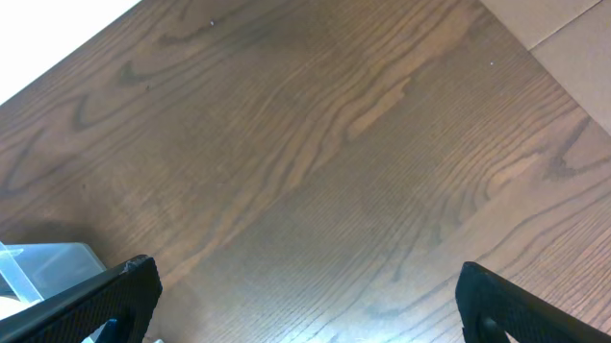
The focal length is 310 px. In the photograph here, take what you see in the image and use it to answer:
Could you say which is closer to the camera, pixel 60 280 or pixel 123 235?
pixel 60 280

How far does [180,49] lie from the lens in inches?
17.28

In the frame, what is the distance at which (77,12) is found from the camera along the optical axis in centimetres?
40.3

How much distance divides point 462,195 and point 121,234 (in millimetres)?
456

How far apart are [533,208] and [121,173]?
21.79 inches

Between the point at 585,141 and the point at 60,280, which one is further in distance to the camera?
the point at 585,141

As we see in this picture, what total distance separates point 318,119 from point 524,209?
0.979 ft

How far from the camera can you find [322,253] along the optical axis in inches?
16.04

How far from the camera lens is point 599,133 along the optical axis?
42.0 cm

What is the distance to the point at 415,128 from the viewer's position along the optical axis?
1.388 ft

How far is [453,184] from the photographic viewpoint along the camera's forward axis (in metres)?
0.414

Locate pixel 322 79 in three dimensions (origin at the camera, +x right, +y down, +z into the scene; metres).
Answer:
(0.024, -0.128, 0.432)

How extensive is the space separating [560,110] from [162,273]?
1.897 ft

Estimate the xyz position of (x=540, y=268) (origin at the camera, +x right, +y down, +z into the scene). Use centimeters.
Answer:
(30.4, 12.6, 40.2)

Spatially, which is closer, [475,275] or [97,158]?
[475,275]

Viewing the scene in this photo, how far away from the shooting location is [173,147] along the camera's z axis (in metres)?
0.424

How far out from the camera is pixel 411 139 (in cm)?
42.1

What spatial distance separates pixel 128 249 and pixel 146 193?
7.7 cm

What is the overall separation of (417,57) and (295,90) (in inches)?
6.90

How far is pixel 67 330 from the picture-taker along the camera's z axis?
0.208ft

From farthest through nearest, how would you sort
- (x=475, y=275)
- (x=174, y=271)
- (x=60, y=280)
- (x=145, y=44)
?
(x=145, y=44) > (x=174, y=271) > (x=60, y=280) > (x=475, y=275)

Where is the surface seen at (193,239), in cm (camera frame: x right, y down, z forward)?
(-14.8, 9.0, 41.1)

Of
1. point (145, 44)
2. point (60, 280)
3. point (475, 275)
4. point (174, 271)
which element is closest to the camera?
point (475, 275)
